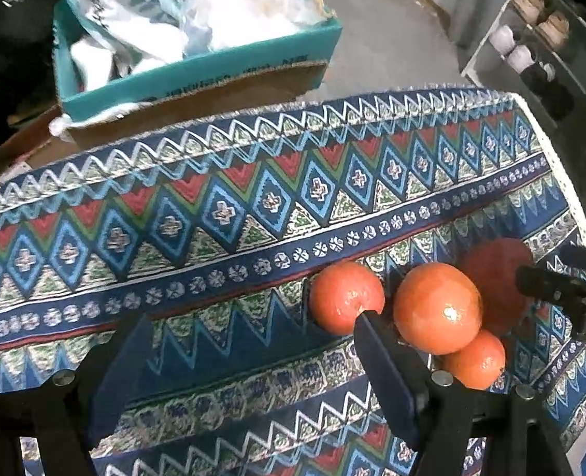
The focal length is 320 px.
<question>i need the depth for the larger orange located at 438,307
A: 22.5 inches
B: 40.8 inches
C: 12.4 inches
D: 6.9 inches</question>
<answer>D</answer>
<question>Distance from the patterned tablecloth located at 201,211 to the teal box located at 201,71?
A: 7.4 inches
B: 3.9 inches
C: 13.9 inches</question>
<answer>A</answer>
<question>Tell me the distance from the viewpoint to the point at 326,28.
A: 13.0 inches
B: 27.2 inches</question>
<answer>A</answer>
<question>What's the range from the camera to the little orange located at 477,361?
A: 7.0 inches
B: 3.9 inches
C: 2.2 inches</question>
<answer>A</answer>
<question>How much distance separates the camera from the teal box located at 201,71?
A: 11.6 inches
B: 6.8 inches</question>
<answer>A</answer>
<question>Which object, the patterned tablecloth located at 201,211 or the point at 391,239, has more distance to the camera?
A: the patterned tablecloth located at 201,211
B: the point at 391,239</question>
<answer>B</answer>
